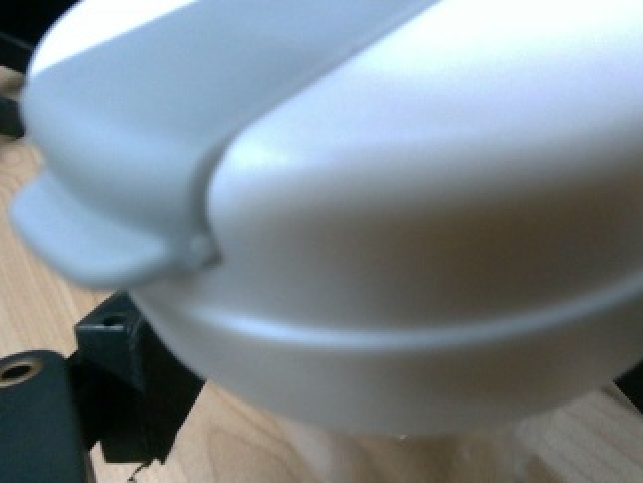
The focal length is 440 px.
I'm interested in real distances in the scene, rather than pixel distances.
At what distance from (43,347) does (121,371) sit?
0.432ft

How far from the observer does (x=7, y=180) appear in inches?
10.41

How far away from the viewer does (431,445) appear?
0.106 metres

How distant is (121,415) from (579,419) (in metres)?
0.116

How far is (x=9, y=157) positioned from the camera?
0.923 feet

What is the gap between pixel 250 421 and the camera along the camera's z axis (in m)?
0.136

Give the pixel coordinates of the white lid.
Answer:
(414, 172)

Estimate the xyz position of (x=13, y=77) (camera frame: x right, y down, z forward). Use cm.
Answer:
(-25.6, -13.7, 38.3)

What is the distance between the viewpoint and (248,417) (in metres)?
0.137

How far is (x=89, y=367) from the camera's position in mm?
66

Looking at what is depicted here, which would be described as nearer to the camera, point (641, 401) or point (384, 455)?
point (641, 401)

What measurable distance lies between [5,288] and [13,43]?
0.254m

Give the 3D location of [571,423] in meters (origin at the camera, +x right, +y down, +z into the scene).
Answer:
(0.070, 0.051, 0.117)

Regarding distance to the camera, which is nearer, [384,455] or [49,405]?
[49,405]

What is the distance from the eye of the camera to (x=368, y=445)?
4.40 inches

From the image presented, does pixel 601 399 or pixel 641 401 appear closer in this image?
pixel 641 401

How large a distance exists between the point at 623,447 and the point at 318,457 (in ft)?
0.273

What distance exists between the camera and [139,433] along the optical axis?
0.223ft
